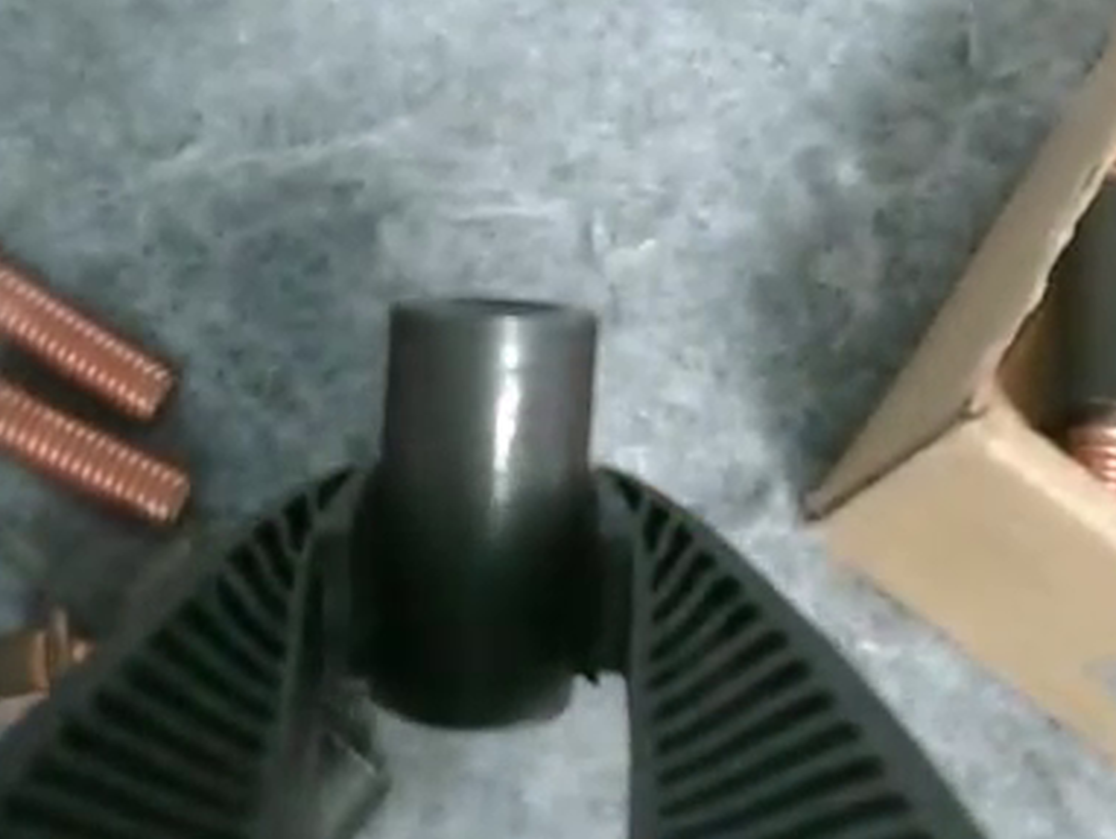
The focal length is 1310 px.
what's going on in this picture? a ribbed black two-finger gripper has a dark, shiny cylinder between its fingers above a mottled grey surface, with copper-coloured ridged pieces on the left and a cardboard box on the right.
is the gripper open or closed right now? it's closed on a dark cylinder, with the fingers held apart by it.
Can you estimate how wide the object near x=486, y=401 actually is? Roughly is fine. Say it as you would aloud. two centimetres
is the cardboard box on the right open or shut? it's open, and you can see part of what's inside.
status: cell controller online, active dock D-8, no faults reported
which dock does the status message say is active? the active dock is D-8.
